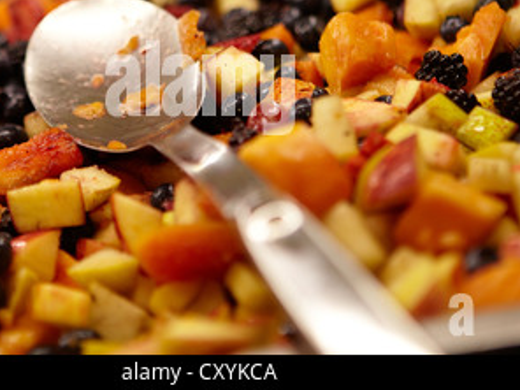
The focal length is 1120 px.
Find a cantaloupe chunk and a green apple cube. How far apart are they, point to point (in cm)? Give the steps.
Cantaloupe chunk: at (355, 50), depth ≈ 43.8 cm
Green apple cube: at (46, 206), depth ≈ 41.3 cm
Gap in the image plane ≈ 13.1 cm
Depth gap = 43.8 − 41.3 = 2.5 cm
Distance = √(gap in the image plane² + depth gap²) = √(13.1² + 2.5²) = 13.3 cm
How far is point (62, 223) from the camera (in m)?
0.415
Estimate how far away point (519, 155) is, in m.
0.391
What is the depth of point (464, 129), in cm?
41.1
